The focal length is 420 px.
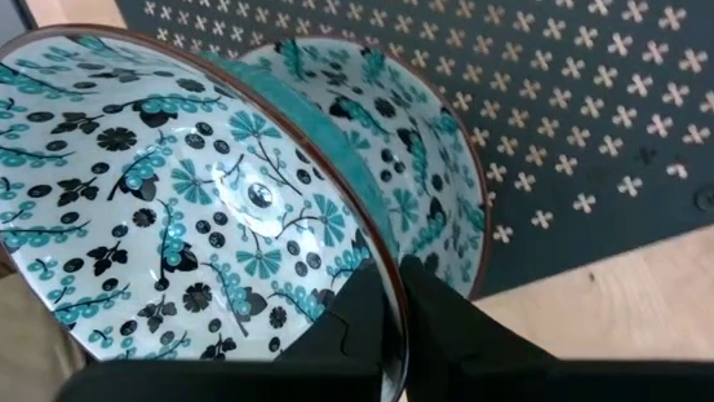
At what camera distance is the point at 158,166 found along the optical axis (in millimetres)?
141

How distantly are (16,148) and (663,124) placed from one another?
0.212 meters

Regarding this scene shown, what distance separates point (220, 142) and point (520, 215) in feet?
0.390

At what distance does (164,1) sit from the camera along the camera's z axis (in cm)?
21.3

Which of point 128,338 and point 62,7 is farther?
point 62,7

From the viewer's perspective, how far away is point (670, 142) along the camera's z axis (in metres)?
0.149

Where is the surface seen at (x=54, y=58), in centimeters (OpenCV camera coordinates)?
(-7.6, -3.6, 10.1)

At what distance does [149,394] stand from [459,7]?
17.2 cm

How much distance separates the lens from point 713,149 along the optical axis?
0.145 m

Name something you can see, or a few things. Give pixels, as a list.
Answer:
- bowl beneath (451,201)

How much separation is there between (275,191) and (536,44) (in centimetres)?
11.2

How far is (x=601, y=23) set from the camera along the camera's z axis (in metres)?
0.151

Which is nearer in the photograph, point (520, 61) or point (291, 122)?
point (291, 122)

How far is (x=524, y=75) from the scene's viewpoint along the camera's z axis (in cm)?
16.1

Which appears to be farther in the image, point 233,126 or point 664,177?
point 664,177

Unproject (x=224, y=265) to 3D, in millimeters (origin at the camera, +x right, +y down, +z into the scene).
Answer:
(-48, 23, 147)

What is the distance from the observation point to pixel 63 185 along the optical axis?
0.432ft

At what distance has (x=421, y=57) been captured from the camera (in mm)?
174
